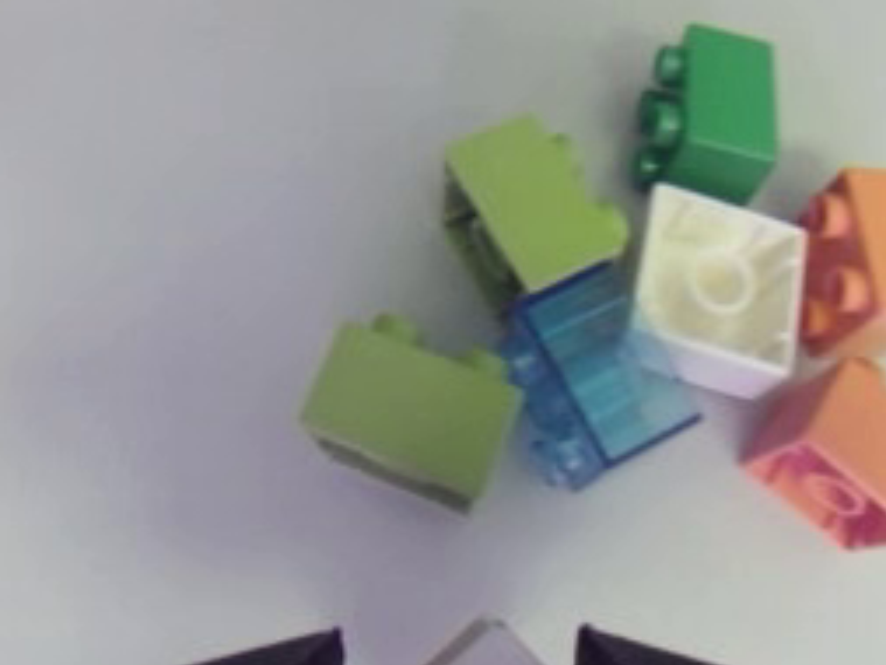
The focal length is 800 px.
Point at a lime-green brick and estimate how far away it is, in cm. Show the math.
Pixel: (411, 411)
Opposite edges: (322, 368), (503, 444)
Size in the image = √((503 − 322)² + (444 − 368)²) = 196 px
True size ≈ 3.1 cm
Depth = focal length × true size ÷ size in the image = 800 × 3.1 ÷ 196 = 12.7 cm
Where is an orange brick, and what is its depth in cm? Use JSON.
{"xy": [877, 288], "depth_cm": 13.4}
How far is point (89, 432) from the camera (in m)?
0.153
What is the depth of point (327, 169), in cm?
16.6
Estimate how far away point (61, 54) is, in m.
0.171
